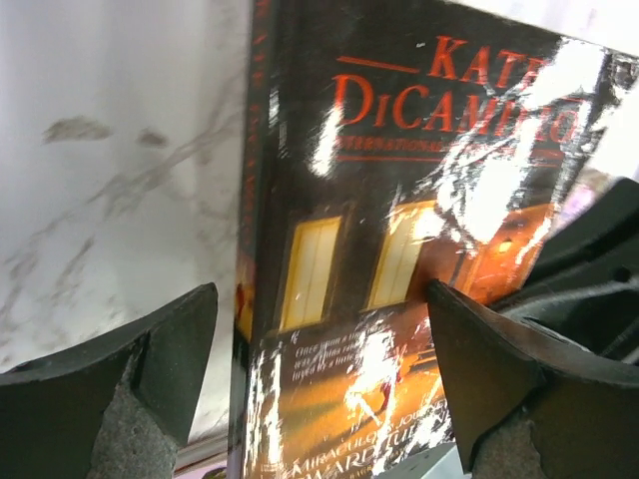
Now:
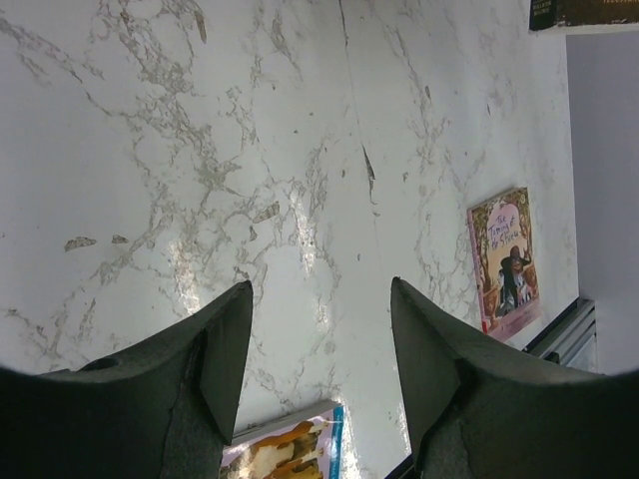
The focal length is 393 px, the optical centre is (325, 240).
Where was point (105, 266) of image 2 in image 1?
[119, 184]
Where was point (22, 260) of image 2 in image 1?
out of view
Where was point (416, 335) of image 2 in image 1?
on the gripper
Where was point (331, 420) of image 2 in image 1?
hidden
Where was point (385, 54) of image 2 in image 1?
out of view
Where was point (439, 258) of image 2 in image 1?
hidden
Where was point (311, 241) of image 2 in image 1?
hidden
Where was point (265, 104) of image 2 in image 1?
out of view
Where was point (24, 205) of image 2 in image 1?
out of view
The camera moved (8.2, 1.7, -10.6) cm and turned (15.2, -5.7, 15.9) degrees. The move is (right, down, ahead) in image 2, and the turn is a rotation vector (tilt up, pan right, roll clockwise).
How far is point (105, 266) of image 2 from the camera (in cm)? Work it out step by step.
In image 1: (119, 184)
Lens distortion: small
Without the rotation = (119, 184) rotated by (-15.2, 5.7, -15.9) degrees = (171, 340)
Disparity in y = 340 - 266 = 74 px
Pixels from centre = 340 - 240 = 100 px
Depth = (focal length * move down - pixels from centre * move ahead) / disparity = (393 * 1.7 - 100 * (-10.6)) / 74 = (668.1 - (-1060)) / 74 = 1728.1 / 74 = 23.4 cm
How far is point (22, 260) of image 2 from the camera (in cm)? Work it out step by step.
In image 1: out of view, so can't triangulate
Estimated depth ~ 20.9 cm
